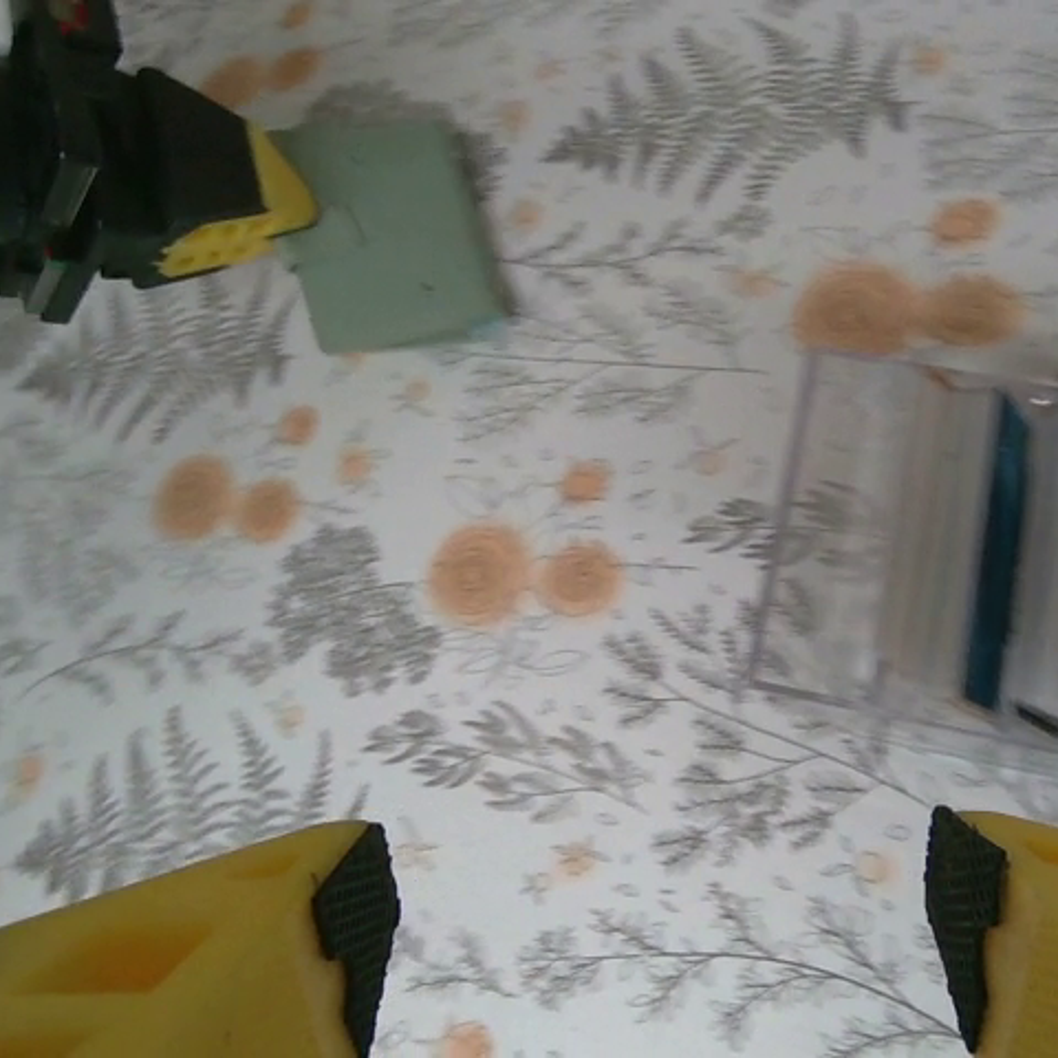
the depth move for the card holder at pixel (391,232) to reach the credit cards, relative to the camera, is closer
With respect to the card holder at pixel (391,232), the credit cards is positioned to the right in the frame.
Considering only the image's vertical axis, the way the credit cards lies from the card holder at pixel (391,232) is down.
